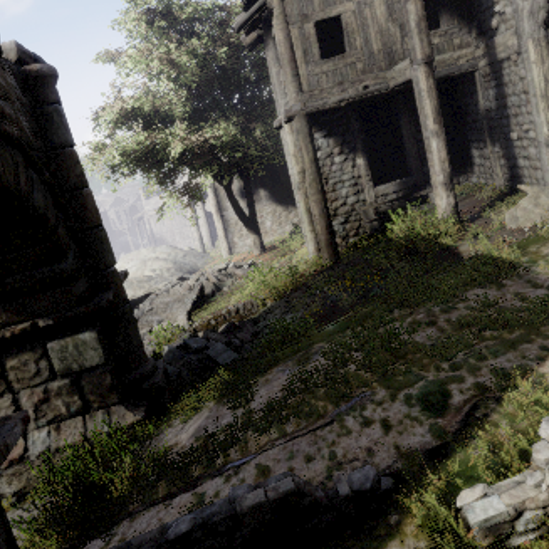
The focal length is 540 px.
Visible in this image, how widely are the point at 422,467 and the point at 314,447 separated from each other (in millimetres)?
1216

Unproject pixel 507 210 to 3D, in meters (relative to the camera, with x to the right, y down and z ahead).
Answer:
(4.70, -1.32, 10.75)

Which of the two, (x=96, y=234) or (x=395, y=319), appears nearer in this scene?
(x=395, y=319)

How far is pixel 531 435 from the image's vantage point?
4.08m

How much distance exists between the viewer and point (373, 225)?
15.3m

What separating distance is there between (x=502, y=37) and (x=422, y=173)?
497 centimetres

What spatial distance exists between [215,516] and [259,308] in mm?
8972

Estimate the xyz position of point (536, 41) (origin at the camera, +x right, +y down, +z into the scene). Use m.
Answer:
(5.18, -4.64, 10.32)

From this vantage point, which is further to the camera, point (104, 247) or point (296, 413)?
point (104, 247)

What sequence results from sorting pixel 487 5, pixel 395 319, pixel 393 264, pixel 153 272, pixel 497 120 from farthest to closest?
1. pixel 153 272
2. pixel 497 120
3. pixel 487 5
4. pixel 393 264
5. pixel 395 319

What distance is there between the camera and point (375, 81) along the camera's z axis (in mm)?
13055

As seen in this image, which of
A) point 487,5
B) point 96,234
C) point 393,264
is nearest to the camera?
point 96,234

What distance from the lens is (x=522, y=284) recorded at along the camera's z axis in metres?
6.73

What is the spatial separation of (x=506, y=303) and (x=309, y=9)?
9.45m

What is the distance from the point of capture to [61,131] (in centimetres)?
774

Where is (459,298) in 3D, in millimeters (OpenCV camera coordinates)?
(2443, 285, 7144)

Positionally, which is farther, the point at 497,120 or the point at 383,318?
the point at 497,120

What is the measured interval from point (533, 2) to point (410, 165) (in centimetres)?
610

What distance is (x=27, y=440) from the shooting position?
307 inches

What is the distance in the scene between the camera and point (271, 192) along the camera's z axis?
31.9m

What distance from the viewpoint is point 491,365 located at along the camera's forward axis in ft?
16.8

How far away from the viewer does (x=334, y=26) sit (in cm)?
1707

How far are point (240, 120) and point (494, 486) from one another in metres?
20.7
